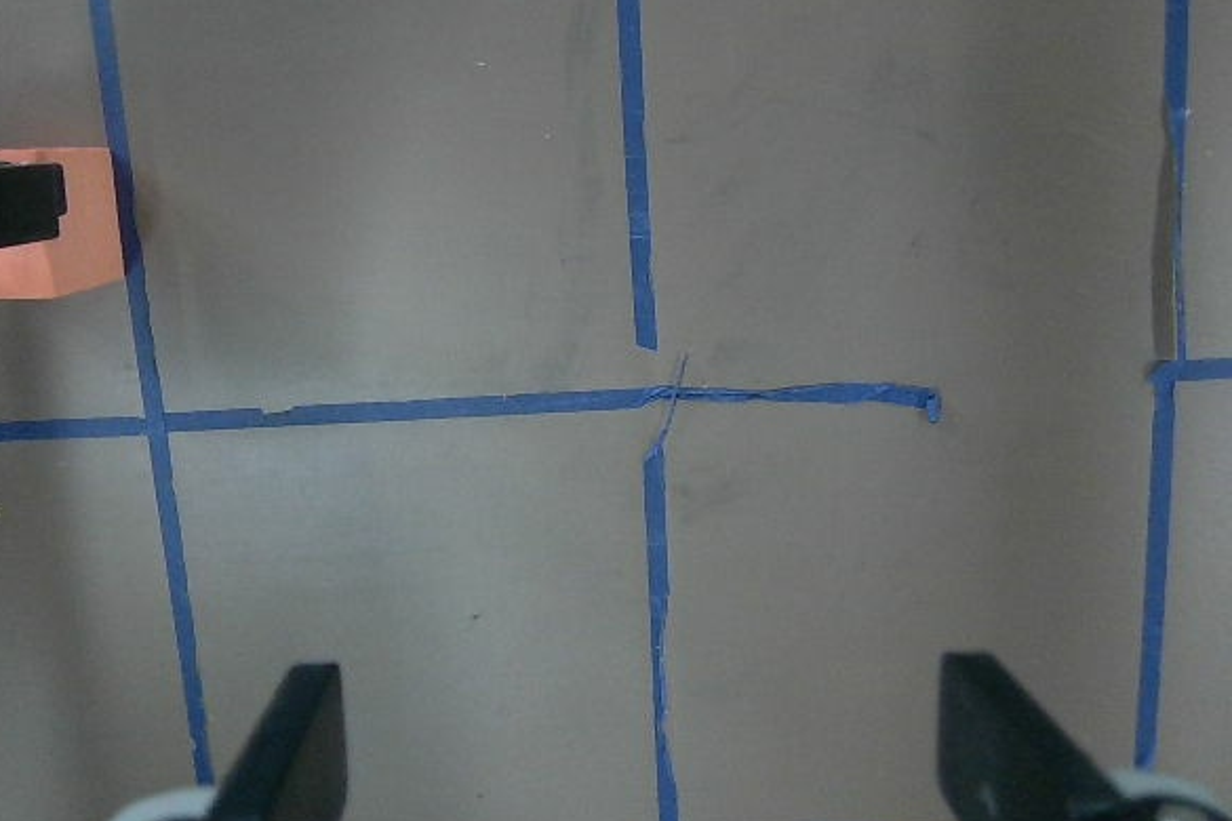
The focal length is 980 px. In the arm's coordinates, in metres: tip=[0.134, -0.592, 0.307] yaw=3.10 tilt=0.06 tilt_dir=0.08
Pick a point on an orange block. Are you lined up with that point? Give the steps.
Orange block: at (83, 262)
Going straight down, the gripper lands at: (629, 379)
Error right in the image ≈ -0.241 m
Error up in the image ≈ 0.062 m
Image right, in the arm's axes = (cos(yaw), sin(yaw)) = (cos(3.10), sin(3.10)) = (-0.999, 0.042)
Image up, in the arm's axes = (-sin(yaw), cos(yaw)) = (-0.042, -0.999)
Move = error right × image right + error up × image up = -0.241 × (-0.999, 0.042) + 0.062 × (-0.042, -0.999) = (0.238, -0.072) m
Target = tip + move = (0.134, -0.592) + (0.238, -0.072) = (0.372, -0.664) m
Distance to move = √(0.238² + (-0.072)²) = 0.249 m
Lined up (within 0.02 m)? 0.249 ≥ 0.02, so no
